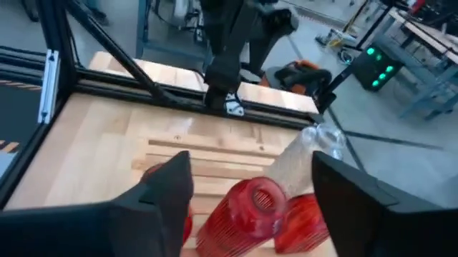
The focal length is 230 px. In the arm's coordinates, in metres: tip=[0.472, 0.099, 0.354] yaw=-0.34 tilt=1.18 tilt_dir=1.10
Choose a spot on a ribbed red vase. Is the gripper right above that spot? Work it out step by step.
Ribbed red vase: pixel (244, 210)
Going straight down, the gripper lands: below the picture
Error right in the picture ≈ 0.028 m
Error up in the picture ≈ 0.020 m
Picture right, in the arm's axes = (cos(yaw), sin(yaw)) = (cos(-0.34), sin(-0.34)) = (0.943, -0.333)
Picture up, in the arm's axes = (-sin(yaw), cos(yaw)) = (0.333, 0.943)
Move = error right * picture right + error up * picture up = 0.028 * (0.943, -0.333) + 0.020 * (0.333, 0.943) = (0.033, 0.010) m
Goal = tip + move = (0.472, 0.099) + (0.033, 0.010) = (0.505, 0.109) m
Length of the move = sqrt(0.033^2 + 0.010^2) = 0.034 m
Lined up (within 0.02 m)? 0.034 >= 0.02, so no
